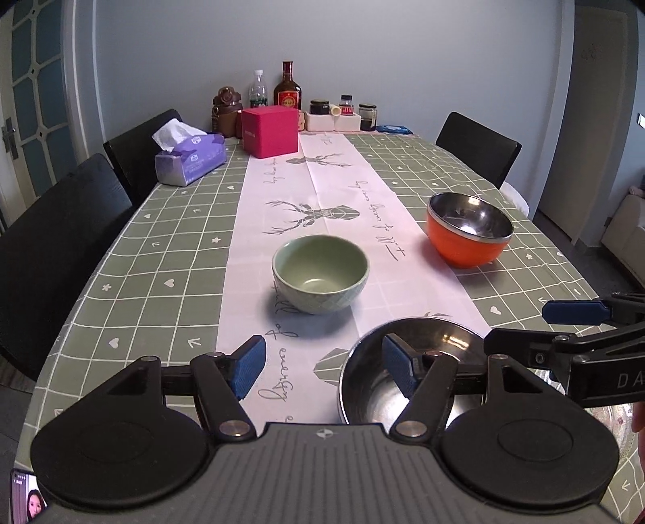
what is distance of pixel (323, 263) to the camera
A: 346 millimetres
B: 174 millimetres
A
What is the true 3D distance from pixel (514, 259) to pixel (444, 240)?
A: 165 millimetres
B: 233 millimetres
A
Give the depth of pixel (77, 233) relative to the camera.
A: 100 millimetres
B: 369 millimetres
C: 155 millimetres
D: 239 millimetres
B
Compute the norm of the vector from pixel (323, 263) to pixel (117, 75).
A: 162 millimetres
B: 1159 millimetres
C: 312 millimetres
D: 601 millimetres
B
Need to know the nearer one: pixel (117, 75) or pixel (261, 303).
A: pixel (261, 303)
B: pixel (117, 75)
A
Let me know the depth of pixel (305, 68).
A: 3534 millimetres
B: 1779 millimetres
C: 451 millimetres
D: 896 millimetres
D
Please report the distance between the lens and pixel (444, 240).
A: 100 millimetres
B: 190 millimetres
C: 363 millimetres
C
